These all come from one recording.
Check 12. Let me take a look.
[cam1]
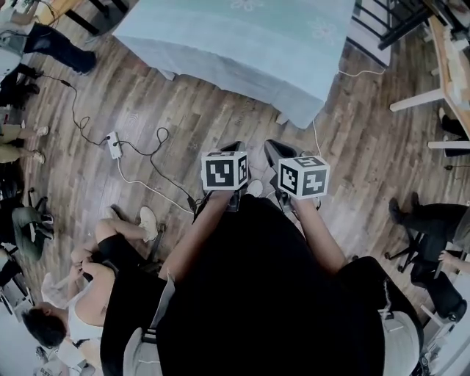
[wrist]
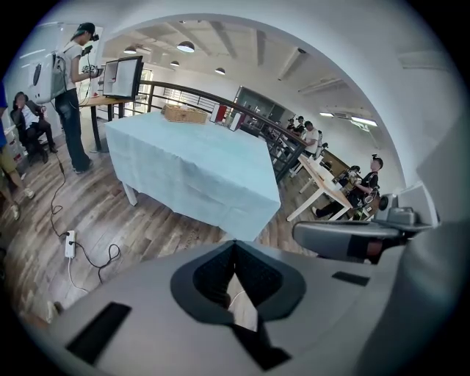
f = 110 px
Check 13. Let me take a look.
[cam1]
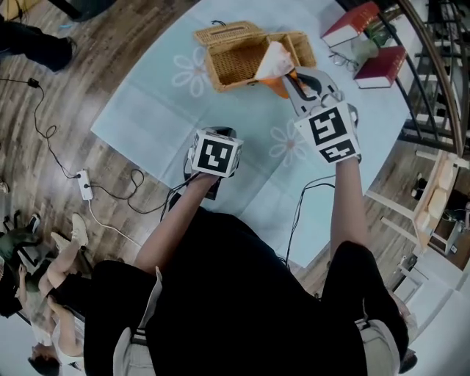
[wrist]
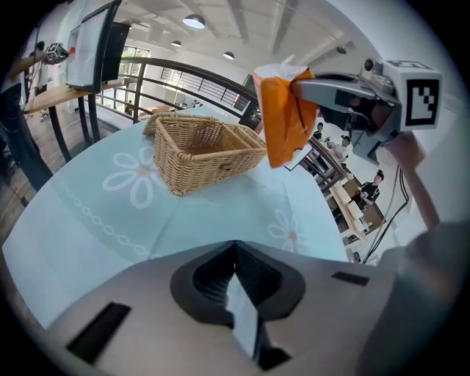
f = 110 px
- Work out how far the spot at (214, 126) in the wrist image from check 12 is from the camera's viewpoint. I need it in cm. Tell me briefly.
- I'd say 86.7 cm.
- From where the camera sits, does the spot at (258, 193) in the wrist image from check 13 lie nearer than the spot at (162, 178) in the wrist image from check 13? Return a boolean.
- False
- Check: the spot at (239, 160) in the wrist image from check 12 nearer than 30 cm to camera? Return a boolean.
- False
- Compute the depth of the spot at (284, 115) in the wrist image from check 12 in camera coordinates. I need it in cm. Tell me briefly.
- About 526.4 cm.
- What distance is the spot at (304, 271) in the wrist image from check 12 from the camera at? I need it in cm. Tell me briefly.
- Roughly 4.7 cm.
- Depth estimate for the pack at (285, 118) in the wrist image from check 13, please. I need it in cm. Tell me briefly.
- About 14.2 cm from the camera.
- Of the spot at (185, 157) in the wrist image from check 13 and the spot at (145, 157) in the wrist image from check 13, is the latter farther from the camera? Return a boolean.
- True
